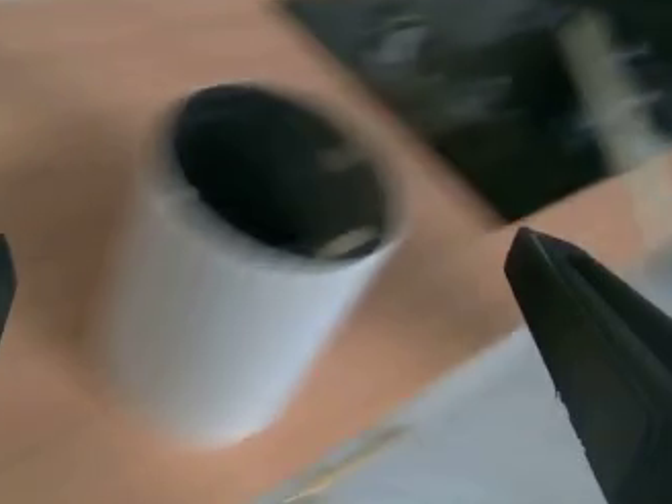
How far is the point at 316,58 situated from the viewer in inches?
26.43

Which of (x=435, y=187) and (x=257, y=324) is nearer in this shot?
(x=257, y=324)

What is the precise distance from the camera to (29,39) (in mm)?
659

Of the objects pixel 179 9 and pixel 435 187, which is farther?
pixel 179 9

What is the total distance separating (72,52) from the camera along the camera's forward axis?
2.181 feet

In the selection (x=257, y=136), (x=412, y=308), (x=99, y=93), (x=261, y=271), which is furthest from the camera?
(x=99, y=93)

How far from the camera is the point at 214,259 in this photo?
314mm

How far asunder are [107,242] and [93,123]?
155 mm

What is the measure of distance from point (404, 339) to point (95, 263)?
249 millimetres

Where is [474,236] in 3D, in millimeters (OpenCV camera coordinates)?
(112, -12, 587)

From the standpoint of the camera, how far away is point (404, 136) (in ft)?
2.04

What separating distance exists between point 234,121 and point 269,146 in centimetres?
2.6

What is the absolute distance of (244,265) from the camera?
0.32m

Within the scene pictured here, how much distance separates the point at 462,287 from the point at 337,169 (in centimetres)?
19.2

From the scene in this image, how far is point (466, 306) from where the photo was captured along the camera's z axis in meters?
0.53

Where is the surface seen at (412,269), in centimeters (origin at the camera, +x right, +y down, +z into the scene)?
(5.8, 1.4, 54.8)

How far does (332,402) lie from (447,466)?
3.638 ft

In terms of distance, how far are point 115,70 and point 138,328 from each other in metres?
0.39

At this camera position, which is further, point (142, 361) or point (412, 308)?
point (412, 308)

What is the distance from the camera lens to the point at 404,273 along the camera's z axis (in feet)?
1.79

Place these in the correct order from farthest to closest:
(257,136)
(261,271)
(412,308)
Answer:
1. (412,308)
2. (257,136)
3. (261,271)

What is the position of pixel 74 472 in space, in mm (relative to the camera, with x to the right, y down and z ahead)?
(-169, 144, 404)

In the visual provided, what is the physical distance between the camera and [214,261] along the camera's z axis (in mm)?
315
